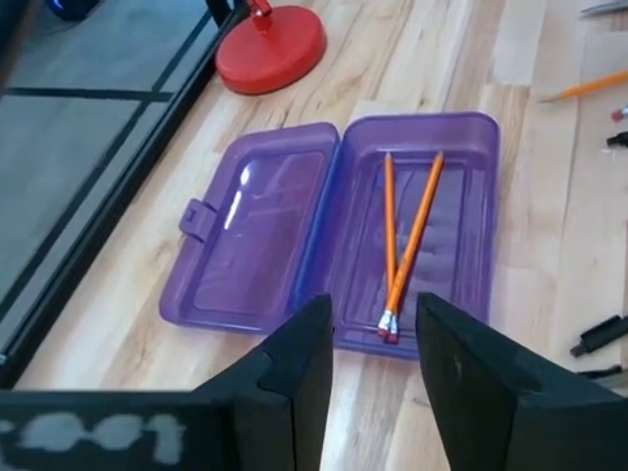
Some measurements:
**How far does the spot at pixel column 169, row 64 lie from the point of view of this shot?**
~234.7 centimeters.

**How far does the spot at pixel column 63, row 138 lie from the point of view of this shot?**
~228.7 centimeters.

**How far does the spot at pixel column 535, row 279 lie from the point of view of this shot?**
~30.8 centimeters.

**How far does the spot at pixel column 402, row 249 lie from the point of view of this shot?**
~35.5 centimeters.

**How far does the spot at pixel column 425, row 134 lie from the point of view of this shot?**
~39.1 centimeters.

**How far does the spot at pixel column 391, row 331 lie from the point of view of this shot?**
~31.6 centimeters.

